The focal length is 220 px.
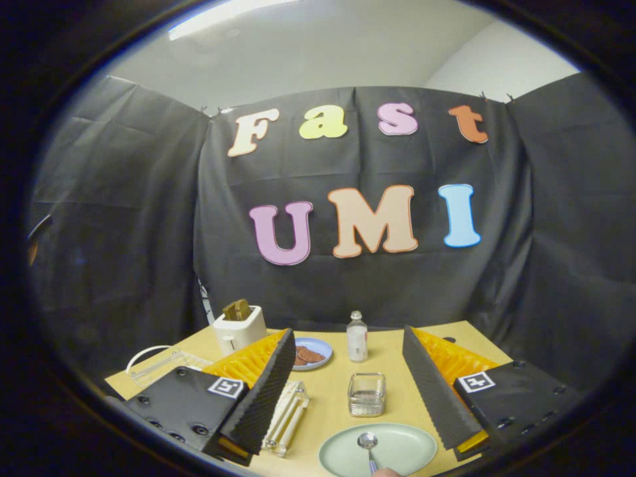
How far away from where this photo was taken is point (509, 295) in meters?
0.66

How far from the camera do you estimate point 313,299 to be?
0.93 metres

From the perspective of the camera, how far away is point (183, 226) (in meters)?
1.02

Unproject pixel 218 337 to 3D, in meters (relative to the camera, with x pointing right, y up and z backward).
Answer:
(-0.316, -0.336, -0.550)

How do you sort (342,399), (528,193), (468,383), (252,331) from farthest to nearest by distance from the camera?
(528,193)
(252,331)
(342,399)
(468,383)

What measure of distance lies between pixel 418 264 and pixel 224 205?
99.6cm

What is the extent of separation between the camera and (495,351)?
1.358 ft

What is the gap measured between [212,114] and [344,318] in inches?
65.87

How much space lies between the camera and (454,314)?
2.447ft

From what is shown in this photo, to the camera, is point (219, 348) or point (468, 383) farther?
point (219, 348)

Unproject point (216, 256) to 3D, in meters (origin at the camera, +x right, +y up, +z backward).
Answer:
(-0.536, -0.098, -1.047)

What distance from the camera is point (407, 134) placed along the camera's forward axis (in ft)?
2.88

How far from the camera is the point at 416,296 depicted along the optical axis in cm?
81.0

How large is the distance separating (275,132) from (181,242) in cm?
83.0

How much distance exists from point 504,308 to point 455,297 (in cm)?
29.0

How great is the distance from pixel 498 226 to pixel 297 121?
1166mm

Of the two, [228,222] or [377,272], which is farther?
[228,222]

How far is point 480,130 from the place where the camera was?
77.3cm

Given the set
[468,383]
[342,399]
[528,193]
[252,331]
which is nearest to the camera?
[468,383]

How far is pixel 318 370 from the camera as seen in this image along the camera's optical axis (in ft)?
1.74

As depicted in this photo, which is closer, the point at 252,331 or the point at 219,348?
the point at 252,331

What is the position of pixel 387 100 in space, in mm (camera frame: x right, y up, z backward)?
(341, 880, -914)

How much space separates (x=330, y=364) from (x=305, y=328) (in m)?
0.39
